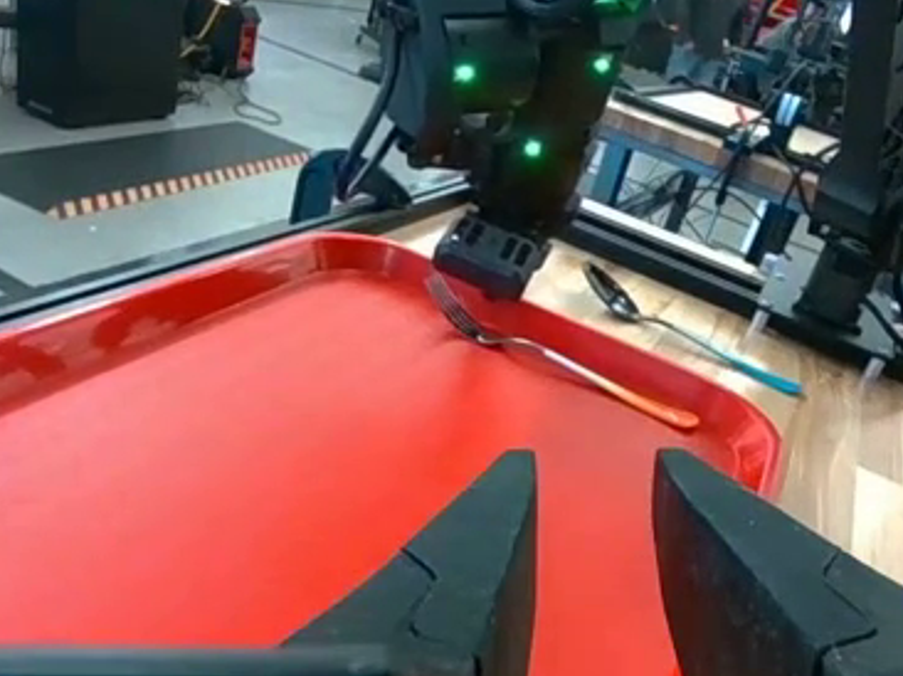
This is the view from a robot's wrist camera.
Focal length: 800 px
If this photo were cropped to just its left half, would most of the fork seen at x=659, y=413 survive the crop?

No.

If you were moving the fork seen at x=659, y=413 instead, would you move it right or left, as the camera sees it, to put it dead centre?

Left.

